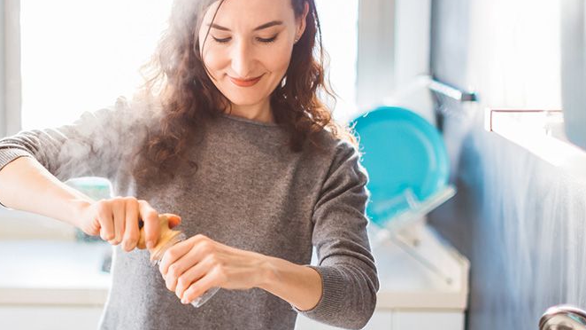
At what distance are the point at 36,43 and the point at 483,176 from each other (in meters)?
1.42

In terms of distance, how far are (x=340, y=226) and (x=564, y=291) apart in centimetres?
42

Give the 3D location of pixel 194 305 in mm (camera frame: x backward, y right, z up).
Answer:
(-1884, -151, -215)

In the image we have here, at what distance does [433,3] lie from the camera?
3.49 metres

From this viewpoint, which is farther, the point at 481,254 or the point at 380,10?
the point at 380,10

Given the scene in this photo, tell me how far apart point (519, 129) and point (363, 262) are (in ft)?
1.49

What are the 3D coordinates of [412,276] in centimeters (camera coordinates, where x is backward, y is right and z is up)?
(-310, 30, -28)

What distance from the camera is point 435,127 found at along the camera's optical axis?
341 cm

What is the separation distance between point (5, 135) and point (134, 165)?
1.70 m

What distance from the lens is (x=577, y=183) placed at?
6.43 ft

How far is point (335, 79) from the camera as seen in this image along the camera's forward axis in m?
3.56

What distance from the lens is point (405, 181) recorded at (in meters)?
3.09

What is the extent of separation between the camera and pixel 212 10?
186 centimetres

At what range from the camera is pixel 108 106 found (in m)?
2.02

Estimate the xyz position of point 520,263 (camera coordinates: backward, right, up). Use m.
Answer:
(-2.37, 0.43, -0.19)

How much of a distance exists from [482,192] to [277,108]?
2.97ft

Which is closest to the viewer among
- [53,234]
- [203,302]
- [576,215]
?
[203,302]

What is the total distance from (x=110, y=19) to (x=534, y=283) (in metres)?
1.66

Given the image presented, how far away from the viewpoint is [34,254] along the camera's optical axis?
329 centimetres

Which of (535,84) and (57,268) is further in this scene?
(57,268)

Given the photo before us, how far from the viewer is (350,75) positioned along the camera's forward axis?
11.8 ft

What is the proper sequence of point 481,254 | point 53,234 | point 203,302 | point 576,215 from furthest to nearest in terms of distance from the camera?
point 53,234 > point 481,254 > point 576,215 > point 203,302
